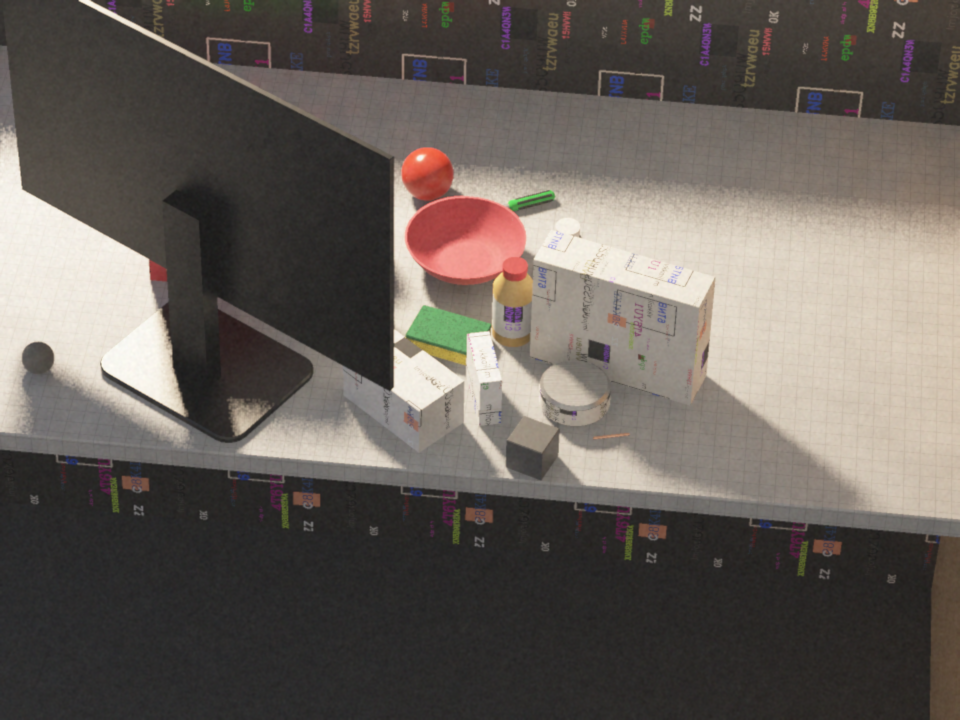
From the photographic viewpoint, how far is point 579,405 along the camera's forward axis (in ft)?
12.92

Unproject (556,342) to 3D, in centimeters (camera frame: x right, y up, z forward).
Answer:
(9.2, 2.1, 400.8)

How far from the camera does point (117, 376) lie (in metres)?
3.99

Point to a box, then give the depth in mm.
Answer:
[622, 316], 3935 mm

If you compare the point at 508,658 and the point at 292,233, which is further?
the point at 508,658

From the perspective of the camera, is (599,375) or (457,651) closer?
(599,375)

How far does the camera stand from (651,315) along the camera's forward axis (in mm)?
3915

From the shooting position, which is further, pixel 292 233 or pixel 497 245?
pixel 497 245

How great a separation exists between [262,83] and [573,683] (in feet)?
3.41

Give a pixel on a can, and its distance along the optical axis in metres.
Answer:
[574, 393], 3.952 metres

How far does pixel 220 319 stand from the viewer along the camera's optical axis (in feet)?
13.35

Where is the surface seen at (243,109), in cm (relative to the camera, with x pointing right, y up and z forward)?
(-26.0, 27.6, 366.6)

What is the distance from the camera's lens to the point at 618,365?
3992 millimetres

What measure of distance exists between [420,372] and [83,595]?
1204 mm

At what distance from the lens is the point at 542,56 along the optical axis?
4.37m

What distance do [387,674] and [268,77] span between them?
95.4 cm

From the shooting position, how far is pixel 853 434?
12.996 ft

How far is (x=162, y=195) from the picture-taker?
3.86 m

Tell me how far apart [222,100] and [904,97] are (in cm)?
107.4
